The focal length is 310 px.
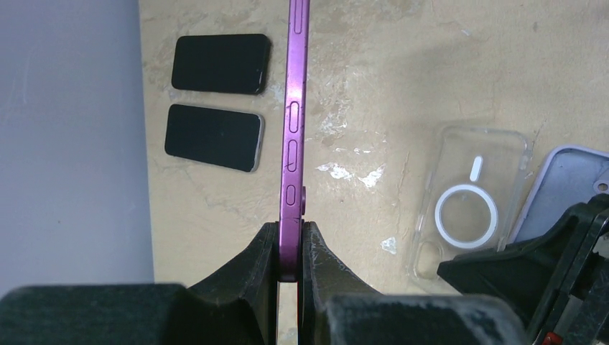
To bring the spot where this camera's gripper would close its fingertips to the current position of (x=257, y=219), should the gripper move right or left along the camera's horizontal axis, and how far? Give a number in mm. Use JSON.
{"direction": "left", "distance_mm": 55}

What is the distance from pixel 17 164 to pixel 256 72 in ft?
0.921

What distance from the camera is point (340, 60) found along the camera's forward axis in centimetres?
32.9

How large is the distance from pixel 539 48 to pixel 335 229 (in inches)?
9.76

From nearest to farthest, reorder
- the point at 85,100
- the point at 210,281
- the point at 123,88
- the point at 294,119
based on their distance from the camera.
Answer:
the point at 210,281
the point at 294,119
the point at 85,100
the point at 123,88

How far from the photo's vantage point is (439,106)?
291 millimetres

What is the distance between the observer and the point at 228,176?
38.9cm

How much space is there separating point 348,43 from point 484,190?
7.82 inches

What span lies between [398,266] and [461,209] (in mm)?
82

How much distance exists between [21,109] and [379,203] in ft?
1.338

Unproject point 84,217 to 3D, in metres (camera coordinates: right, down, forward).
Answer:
(-0.289, 0.054, 0.393)

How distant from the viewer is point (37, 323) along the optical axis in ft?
0.100

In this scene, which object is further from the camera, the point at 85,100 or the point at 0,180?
the point at 85,100

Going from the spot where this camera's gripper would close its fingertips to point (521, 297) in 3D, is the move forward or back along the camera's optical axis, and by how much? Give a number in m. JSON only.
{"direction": "forward", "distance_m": 0.054}

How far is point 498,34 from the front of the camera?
0.271 metres

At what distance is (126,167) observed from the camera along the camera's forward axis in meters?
0.446

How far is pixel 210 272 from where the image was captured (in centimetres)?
40.3

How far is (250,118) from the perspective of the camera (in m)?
0.364

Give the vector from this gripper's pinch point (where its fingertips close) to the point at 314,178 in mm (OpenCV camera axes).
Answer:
(14, -22, 194)

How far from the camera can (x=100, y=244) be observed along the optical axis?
1.344 ft

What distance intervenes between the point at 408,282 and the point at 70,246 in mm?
401

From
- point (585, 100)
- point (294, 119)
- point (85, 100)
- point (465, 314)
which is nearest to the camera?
point (465, 314)

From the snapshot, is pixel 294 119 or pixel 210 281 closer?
pixel 210 281

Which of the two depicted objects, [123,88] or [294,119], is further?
[123,88]

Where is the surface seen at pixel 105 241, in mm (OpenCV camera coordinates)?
(-278, 89, 416)

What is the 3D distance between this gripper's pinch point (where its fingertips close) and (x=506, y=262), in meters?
0.156

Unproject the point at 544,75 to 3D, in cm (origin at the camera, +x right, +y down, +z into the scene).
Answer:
(19.9, -8.4, 25.9)
